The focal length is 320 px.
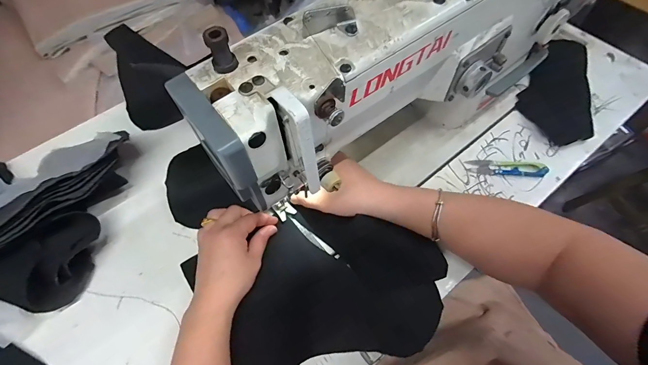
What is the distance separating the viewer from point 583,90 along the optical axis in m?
0.484

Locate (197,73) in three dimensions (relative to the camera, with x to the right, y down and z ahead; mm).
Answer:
(-91, -79, 234)

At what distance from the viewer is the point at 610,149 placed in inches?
38.58

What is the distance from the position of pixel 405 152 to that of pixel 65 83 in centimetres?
132.1

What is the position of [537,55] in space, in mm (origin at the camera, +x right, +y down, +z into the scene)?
(291, -174, 442)

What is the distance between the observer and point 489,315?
484 mm

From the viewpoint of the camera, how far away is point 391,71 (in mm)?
265

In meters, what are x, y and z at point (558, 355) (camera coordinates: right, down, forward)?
(0.305, 0.225, 0.422)

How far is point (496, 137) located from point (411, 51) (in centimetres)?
28.2

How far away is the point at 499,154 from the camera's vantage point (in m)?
0.456

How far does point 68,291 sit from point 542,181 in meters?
0.595

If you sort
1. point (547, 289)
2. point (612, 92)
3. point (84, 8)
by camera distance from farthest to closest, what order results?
1. point (84, 8)
2. point (612, 92)
3. point (547, 289)

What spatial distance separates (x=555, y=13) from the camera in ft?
1.197

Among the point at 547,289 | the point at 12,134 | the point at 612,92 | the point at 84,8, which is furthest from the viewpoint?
the point at 84,8

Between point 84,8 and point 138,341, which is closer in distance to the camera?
point 138,341

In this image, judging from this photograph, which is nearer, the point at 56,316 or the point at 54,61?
the point at 56,316

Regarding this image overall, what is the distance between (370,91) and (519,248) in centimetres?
22.6

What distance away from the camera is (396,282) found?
35.6cm

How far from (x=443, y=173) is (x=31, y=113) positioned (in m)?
1.416

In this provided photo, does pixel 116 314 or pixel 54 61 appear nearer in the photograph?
pixel 116 314

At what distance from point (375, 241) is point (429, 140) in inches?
7.51

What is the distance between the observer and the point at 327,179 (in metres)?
0.301

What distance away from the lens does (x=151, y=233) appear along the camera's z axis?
41.9cm
